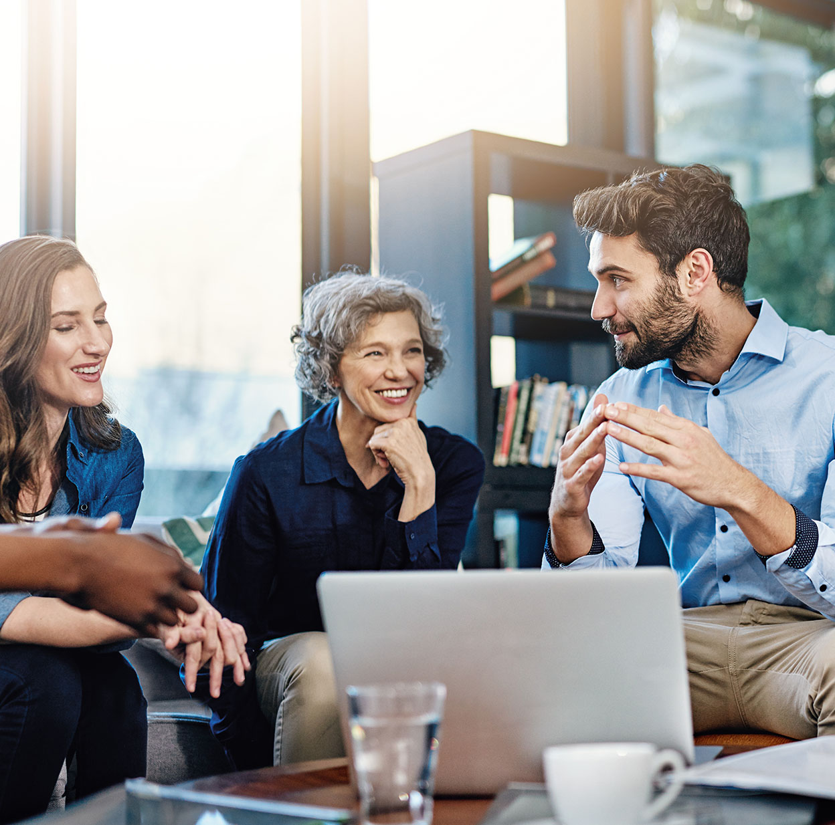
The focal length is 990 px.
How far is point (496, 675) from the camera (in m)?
0.915
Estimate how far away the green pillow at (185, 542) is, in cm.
237.5
